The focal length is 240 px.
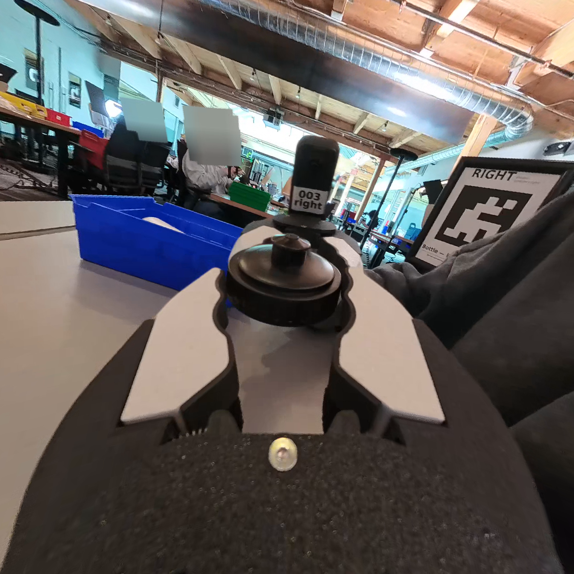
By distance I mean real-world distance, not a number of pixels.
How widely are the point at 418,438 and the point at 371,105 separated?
4.702 metres

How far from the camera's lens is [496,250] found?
30.6 centimetres

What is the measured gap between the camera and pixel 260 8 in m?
2.852

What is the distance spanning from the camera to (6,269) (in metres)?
0.319

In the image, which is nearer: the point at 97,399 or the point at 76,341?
the point at 97,399

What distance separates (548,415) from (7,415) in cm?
41.2

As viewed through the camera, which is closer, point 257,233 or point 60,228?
point 257,233

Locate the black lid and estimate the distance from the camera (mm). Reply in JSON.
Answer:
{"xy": [282, 290], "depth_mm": 115}

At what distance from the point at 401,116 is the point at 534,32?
146.0cm

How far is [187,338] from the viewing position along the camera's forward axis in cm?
8.1

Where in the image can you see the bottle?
(161, 224)

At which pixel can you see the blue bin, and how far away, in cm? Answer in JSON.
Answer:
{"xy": [149, 248], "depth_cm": 38.2}

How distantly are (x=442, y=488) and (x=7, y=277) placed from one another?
0.464m

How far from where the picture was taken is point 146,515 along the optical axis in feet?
0.135

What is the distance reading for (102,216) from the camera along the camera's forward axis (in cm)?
36.6

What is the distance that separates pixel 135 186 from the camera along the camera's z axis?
9.239 ft

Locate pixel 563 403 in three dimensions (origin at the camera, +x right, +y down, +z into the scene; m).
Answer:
(0.220, 0.092, 0.191)

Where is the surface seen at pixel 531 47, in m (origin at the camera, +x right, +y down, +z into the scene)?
(2.981, -2.923, 2.938)

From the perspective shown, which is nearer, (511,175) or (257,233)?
(257,233)

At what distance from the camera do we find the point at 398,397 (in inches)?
2.50
